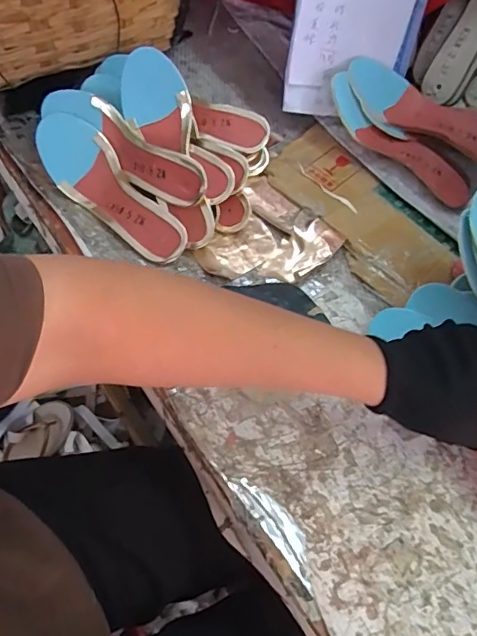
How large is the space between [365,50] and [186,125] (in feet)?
0.800

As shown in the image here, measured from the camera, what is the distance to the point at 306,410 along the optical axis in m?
0.443

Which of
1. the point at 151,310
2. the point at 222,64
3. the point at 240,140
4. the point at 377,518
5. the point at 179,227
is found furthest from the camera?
the point at 222,64

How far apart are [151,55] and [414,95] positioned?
1.022 ft

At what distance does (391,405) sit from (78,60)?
494 mm

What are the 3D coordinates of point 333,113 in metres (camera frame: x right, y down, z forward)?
(0.118, -0.255, 0.608)

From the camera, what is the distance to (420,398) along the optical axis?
37.8cm

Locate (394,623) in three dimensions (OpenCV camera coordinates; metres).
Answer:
(0.114, 0.224, 0.373)

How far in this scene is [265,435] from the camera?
1.411ft

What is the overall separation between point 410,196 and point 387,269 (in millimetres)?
105

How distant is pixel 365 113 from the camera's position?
566 millimetres

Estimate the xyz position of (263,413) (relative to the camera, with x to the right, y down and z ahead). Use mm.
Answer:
(21, 84, 440)

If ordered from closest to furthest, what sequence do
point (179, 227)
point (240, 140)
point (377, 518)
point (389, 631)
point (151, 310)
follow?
1. point (151, 310)
2. point (389, 631)
3. point (377, 518)
4. point (179, 227)
5. point (240, 140)

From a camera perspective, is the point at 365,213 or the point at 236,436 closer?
the point at 236,436

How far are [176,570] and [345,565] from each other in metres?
0.162

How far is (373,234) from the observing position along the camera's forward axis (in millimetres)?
541

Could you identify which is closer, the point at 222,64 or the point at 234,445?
the point at 234,445

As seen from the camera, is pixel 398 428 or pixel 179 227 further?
pixel 179 227

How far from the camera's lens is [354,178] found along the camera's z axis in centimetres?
58.0

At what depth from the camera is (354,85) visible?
22.22 inches

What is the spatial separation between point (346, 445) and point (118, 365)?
0.733ft

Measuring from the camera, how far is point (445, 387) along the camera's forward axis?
37.8 cm

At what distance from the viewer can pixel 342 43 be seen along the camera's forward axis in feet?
1.842
